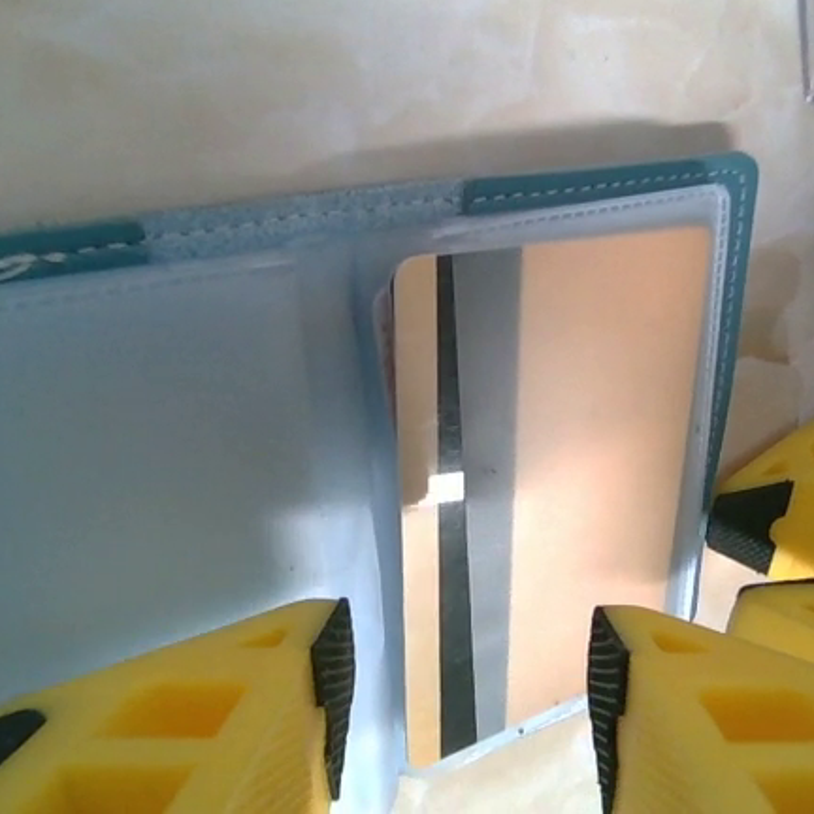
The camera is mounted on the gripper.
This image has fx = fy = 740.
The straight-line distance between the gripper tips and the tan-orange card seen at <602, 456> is 0.041 meters.
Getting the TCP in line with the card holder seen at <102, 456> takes 0.046 meters to the left and 0.021 meters up.
